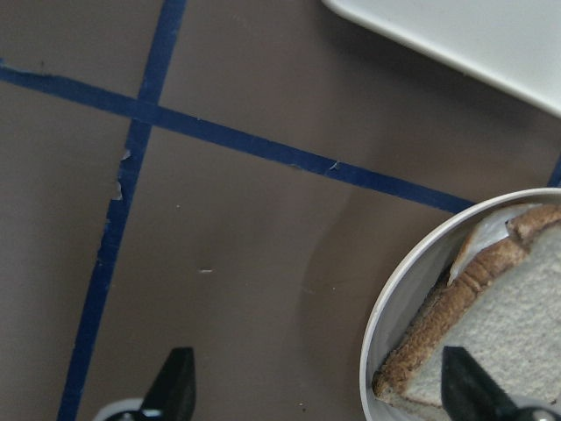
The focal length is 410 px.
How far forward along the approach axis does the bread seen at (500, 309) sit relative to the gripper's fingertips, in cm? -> Around 5.1 cm to go.
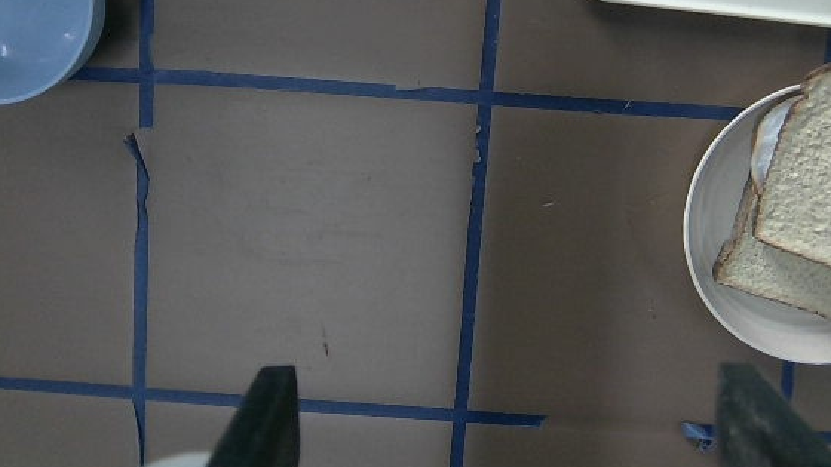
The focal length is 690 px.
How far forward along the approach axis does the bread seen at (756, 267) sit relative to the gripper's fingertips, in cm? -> Around 31.9 cm to go.
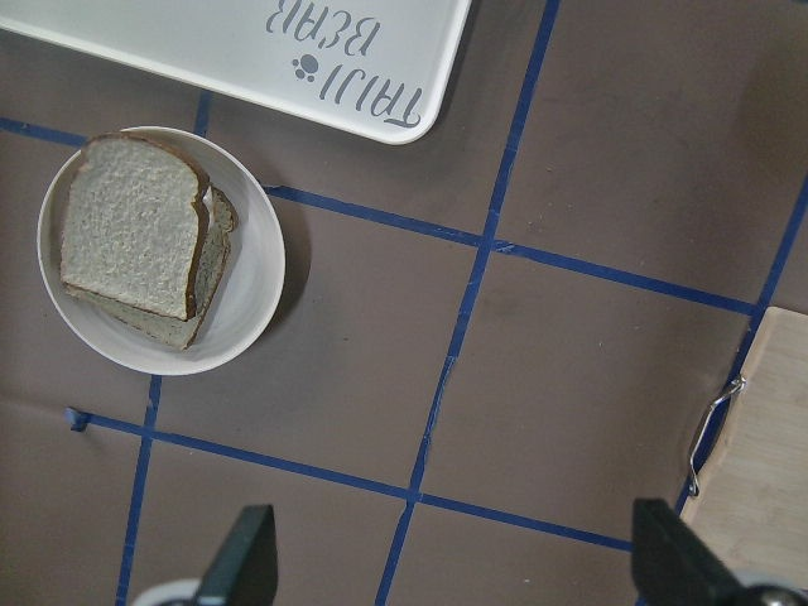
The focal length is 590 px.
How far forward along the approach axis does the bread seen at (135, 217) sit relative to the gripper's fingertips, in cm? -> Around 28.9 cm to go.
